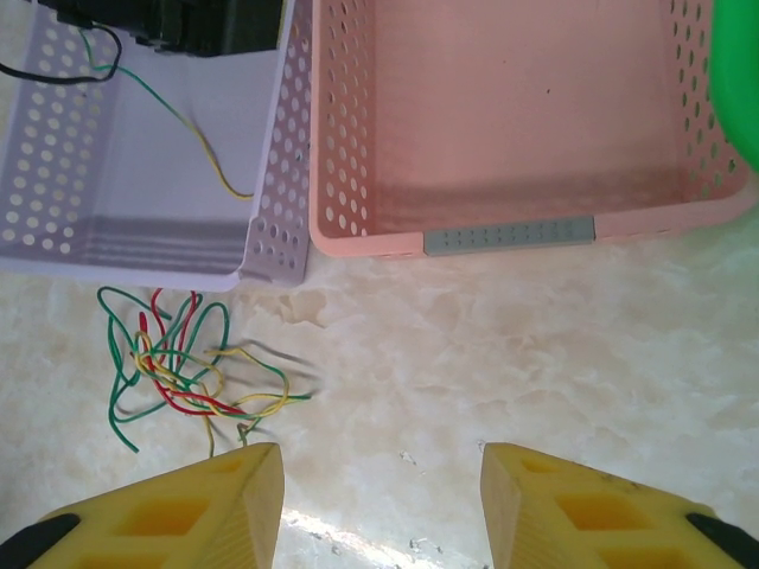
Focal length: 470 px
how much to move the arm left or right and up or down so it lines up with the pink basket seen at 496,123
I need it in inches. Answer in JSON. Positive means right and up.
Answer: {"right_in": 3.1, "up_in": 1.4}
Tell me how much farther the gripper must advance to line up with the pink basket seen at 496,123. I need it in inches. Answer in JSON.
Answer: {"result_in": 10.4}
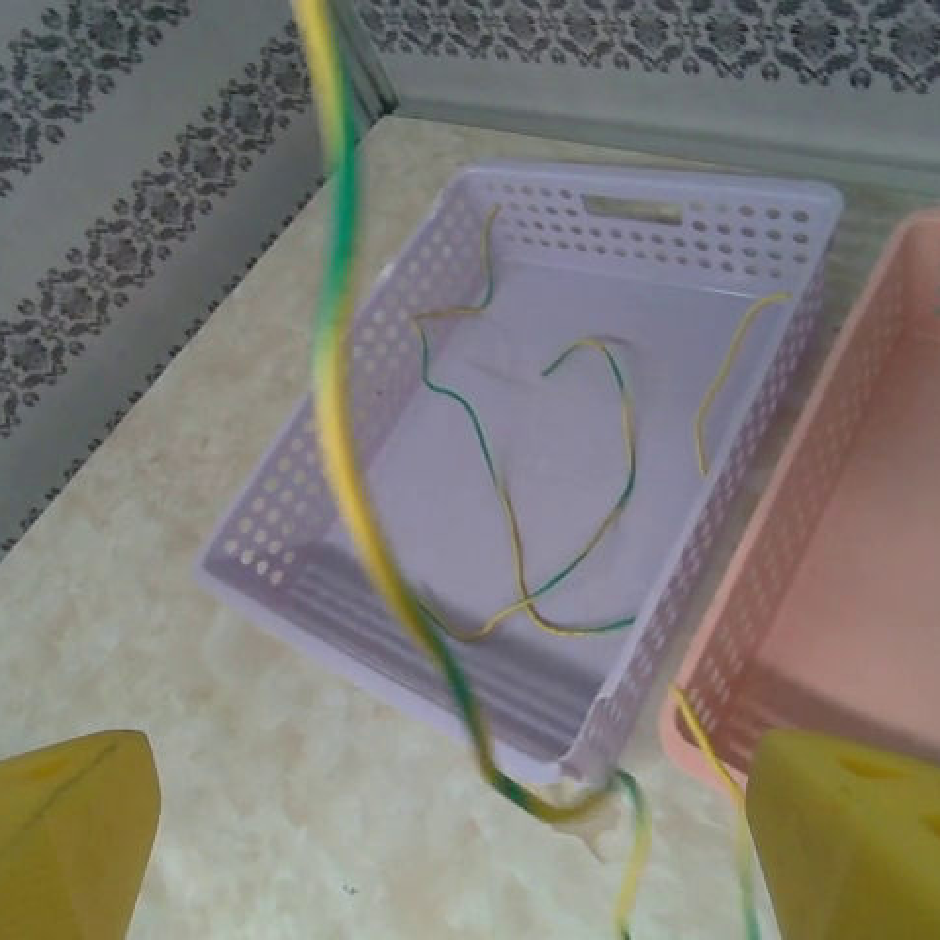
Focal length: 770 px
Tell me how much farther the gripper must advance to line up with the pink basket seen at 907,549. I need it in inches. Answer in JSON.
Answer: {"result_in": 9.9}
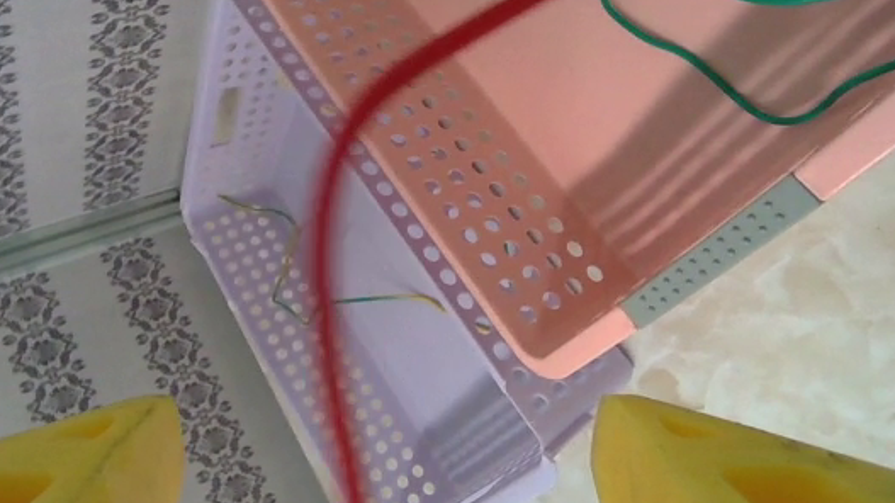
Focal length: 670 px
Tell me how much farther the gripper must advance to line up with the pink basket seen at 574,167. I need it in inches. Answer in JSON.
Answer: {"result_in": 9.2}
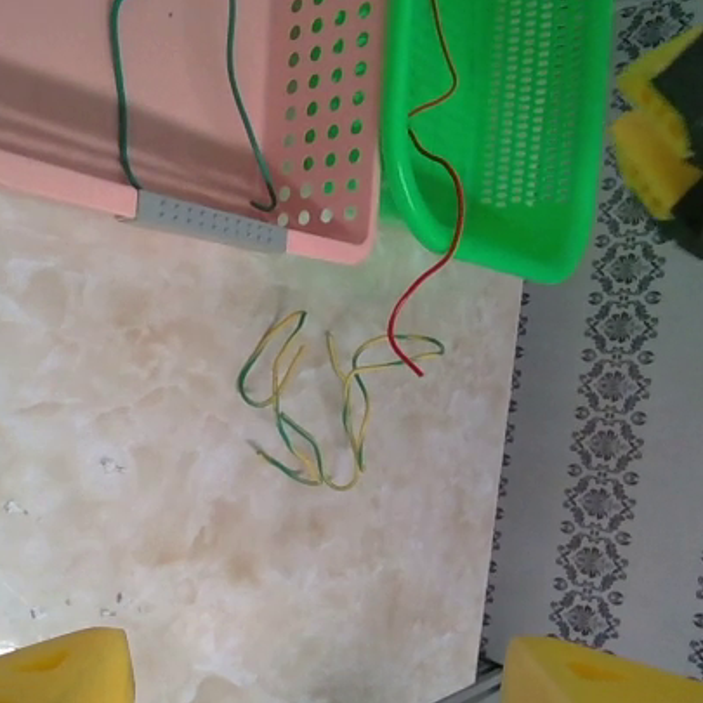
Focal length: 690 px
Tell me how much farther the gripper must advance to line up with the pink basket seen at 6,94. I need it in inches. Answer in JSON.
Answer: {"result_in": 9.7}
